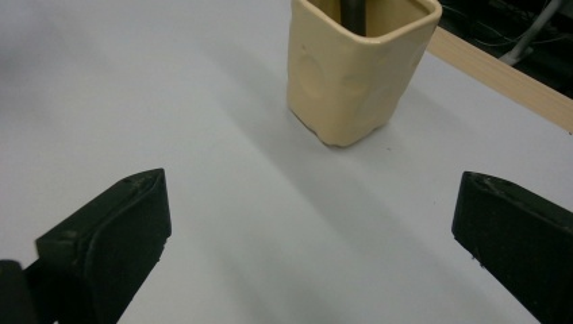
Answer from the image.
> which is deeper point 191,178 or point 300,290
Point 191,178.
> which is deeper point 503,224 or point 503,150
Point 503,150.
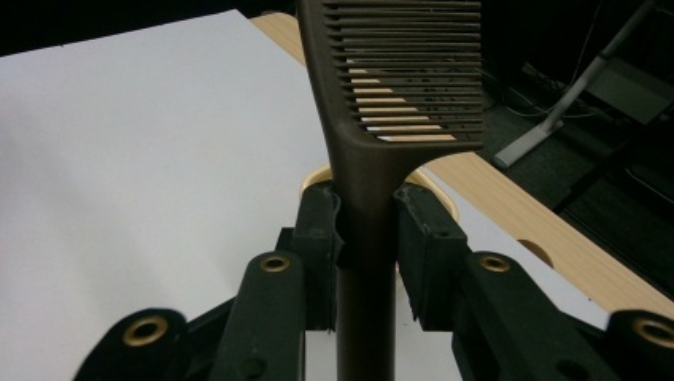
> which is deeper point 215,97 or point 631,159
Point 631,159.
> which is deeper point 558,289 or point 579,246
Point 579,246.
